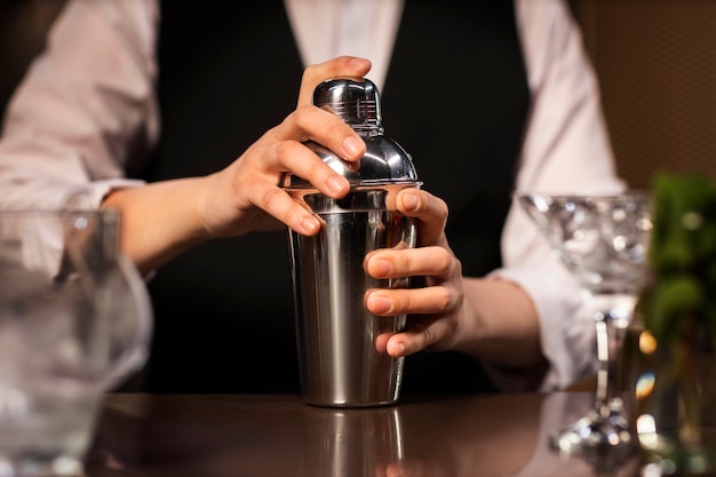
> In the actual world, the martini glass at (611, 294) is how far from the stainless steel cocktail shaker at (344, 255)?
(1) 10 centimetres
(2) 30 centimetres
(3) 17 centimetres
(3)
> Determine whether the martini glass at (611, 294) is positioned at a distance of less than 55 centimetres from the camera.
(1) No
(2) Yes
(1)
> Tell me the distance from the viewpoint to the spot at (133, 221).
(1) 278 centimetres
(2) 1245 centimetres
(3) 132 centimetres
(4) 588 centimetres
(3)
